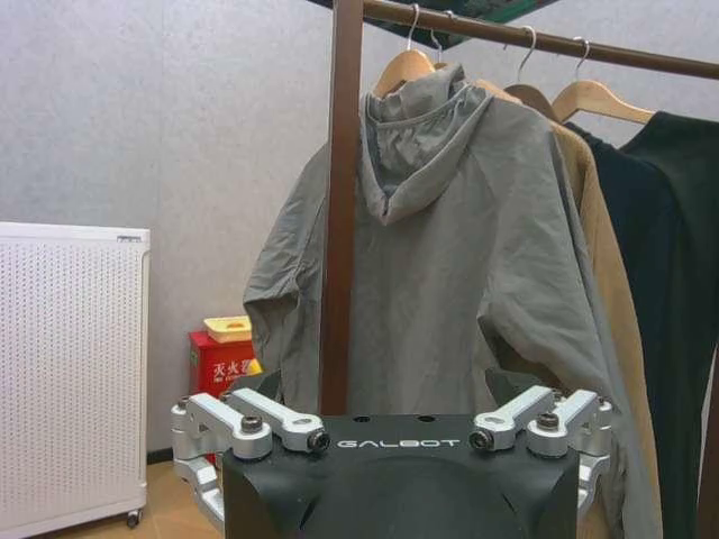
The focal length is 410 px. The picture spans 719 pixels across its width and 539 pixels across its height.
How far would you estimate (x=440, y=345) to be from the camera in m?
0.522

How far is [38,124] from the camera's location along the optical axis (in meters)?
1.442

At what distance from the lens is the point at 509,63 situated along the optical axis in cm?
183.4

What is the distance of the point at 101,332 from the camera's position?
1340 mm

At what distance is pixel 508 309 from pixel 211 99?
5.439 ft

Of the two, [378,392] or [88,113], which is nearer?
[378,392]

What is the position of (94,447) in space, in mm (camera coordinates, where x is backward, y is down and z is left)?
(-1365, 620, 867)

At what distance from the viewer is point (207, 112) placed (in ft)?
5.625

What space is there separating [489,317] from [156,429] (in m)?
1.717

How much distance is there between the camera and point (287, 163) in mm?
1919

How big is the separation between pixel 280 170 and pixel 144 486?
1392 millimetres

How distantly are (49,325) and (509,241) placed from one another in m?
1.396

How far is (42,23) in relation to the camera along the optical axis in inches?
55.54

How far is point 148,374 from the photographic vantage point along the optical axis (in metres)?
1.685

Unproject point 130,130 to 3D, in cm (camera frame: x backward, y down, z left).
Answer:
(-158.6, -52.7, 86.2)

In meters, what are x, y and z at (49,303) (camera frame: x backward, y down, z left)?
(-1.260, 0.121, 0.940)

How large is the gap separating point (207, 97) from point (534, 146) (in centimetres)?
159.7

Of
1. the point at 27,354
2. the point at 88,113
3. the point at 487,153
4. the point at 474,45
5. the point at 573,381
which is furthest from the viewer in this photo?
the point at 474,45

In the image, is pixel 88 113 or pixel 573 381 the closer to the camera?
pixel 573 381

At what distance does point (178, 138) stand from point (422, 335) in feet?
4.978

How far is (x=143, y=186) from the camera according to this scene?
5.339ft

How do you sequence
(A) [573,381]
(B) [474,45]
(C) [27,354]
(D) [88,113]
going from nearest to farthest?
(A) [573,381], (C) [27,354], (D) [88,113], (B) [474,45]

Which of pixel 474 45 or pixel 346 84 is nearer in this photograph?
pixel 346 84
